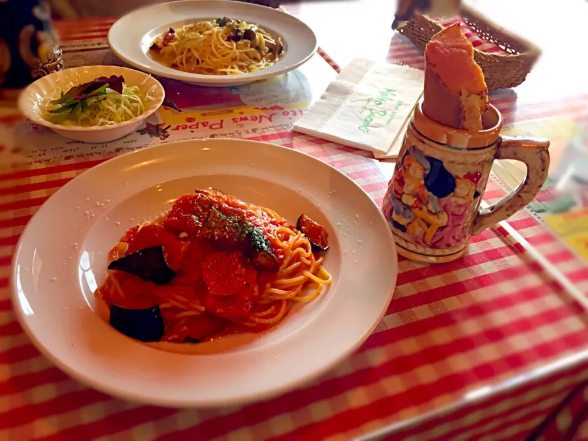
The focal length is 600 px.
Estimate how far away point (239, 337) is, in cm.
39.9
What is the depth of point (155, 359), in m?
0.36
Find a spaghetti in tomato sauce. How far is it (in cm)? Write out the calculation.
Location: (211, 270)
Edges: (95, 294), (327, 248)
Size in the image = √((327 − 95)² + (294 − 248)²) = 237 px
Physical size ≈ 16.6 cm
Distance = focal length × physical size / size in the image = 600 × 16.6 / 237 = 42.0 cm
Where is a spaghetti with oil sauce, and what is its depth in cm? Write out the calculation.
Location: (218, 48)
Edges: (149, 48), (283, 48)
Size in the image = 283 − 149 = 134 px
Physical size ≈ 16.3 cm
Distance = focal length × physical size / size in the image = 600 × 16.3 / 134 = 73.0 cm
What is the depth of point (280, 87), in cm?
68.2
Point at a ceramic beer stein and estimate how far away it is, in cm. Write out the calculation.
Location: (454, 185)
Edges: (392, 230), (546, 139)
Size in the image = √((546 − 392)² + (230 − 139)²) = 179 px
Physical size ≈ 12.7 cm
Distance = focal length × physical size / size in the image = 600 × 12.7 / 179 = 42.6 cm
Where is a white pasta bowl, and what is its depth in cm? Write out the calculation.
Location: (81, 76)
Edges: (18, 102), (163, 98)
Size in the image = √((163 − 18)² + (102 − 98)²) = 145 px
Physical size ≈ 13.6 cm
Distance = focal length × physical size / size in the image = 600 × 13.6 / 145 = 56.3 cm
